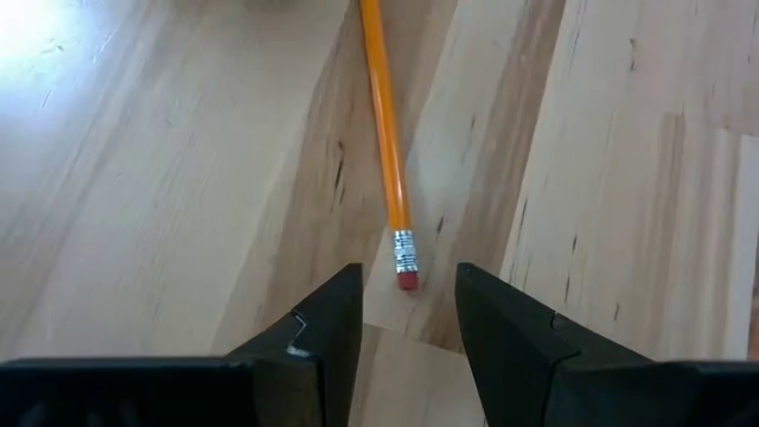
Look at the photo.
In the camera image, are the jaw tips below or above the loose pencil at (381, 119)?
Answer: below
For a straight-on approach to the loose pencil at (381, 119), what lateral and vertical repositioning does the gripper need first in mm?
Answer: 11 to the left, 40 up
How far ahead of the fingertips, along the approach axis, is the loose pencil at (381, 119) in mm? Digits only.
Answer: 54
